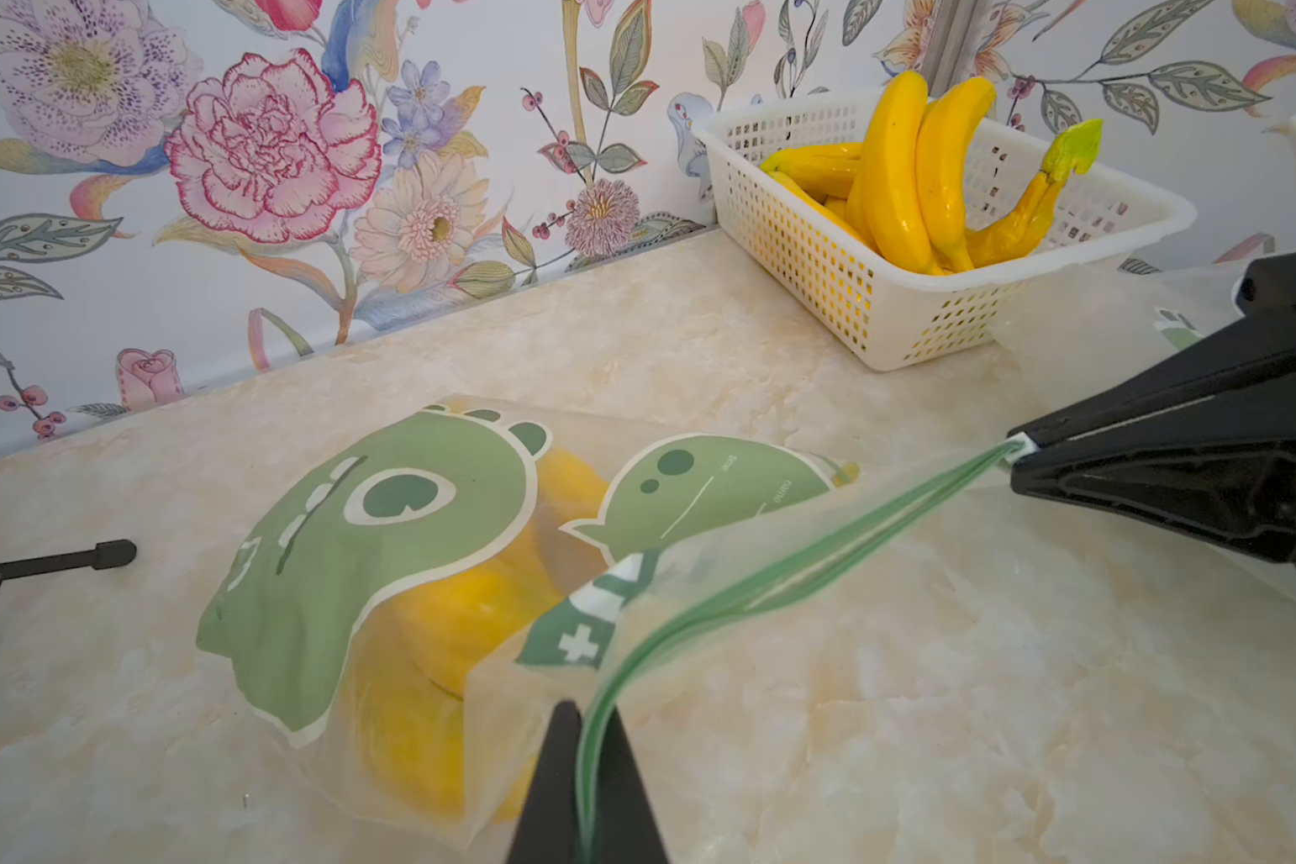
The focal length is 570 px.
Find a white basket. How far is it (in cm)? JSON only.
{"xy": [905, 317], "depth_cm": 40.0}
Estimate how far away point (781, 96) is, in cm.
62.7
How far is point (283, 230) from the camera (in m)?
0.476
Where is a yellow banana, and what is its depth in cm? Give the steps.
Pixel: (956, 114)
Endpoints: (938, 252), (960, 84)
Span in the image = sqrt((960 - 938)**2 + (252 - 84)**2) = 169 px
Physical span ~ 13.9 cm
Depth = focal length * physical span / span in the image = 570 * 13.9 / 169 = 46.9 cm
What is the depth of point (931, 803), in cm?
25.6
